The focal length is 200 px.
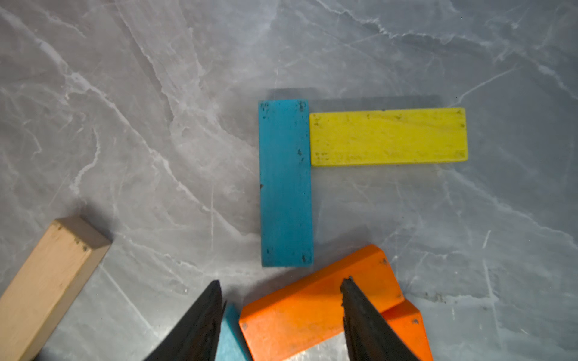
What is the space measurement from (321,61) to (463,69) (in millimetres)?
93

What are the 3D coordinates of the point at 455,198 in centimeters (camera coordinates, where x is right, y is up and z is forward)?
(11.0, -1.3, 12.8)

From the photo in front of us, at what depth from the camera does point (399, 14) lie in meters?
0.136

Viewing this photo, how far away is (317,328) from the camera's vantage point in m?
0.115

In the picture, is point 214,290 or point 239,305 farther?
point 239,305

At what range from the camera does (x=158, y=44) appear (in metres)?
0.139

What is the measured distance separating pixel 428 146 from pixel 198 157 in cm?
14.1

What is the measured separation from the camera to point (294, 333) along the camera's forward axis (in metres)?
0.116

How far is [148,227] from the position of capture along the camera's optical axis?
5.21 inches

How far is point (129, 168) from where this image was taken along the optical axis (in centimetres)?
13.5

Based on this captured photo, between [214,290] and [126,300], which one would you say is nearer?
[214,290]

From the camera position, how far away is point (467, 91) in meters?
0.132

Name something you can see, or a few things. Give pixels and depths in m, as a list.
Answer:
- orange block (312,309): 0.116 m
- yellow block (387,136): 0.116 m
- blue block (286,184): 0.118 m

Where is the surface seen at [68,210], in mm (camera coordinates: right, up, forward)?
(-142, -21, 134)

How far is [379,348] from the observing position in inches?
2.39

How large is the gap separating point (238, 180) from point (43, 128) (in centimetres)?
13.7

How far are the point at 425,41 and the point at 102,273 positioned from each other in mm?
255
